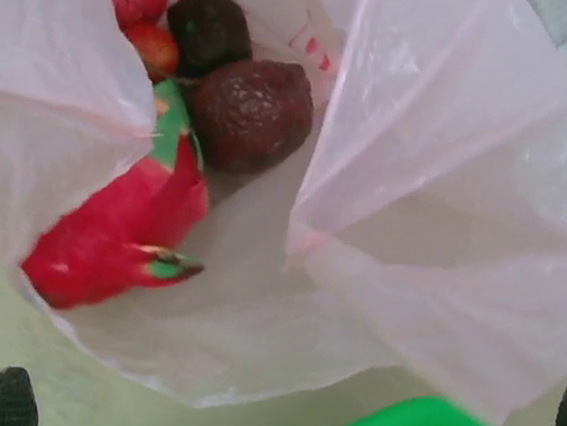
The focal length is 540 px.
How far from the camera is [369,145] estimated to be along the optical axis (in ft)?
0.545

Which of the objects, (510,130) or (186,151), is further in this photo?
(186,151)

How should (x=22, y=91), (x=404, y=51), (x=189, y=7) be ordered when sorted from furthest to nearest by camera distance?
(x=189, y=7)
(x=404, y=51)
(x=22, y=91)

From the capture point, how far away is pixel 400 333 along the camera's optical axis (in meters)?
0.171

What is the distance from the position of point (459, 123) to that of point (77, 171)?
0.388ft

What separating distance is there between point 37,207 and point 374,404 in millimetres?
284

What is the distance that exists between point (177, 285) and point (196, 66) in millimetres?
141

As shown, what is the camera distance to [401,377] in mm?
391

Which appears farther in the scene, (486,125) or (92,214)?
(92,214)

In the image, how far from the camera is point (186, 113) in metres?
0.328

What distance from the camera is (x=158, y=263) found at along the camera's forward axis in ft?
0.851

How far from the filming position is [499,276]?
7.35 inches

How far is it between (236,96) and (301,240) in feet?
0.600

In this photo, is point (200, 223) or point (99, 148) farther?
point (200, 223)

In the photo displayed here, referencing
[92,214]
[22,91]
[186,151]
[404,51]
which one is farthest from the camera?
[186,151]

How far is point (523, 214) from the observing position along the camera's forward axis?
19.3 centimetres

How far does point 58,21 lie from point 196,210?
16.1cm

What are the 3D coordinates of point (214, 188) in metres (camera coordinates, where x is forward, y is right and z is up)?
(0.375, -0.048, 0.017)

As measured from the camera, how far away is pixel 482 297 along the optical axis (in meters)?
0.180

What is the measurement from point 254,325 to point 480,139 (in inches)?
8.93

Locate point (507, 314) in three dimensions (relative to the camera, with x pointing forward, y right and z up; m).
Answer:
(0.180, 0.076, -0.034)

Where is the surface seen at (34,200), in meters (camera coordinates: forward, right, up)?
(0.167, -0.077, 0.004)

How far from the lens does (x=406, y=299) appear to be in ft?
0.556
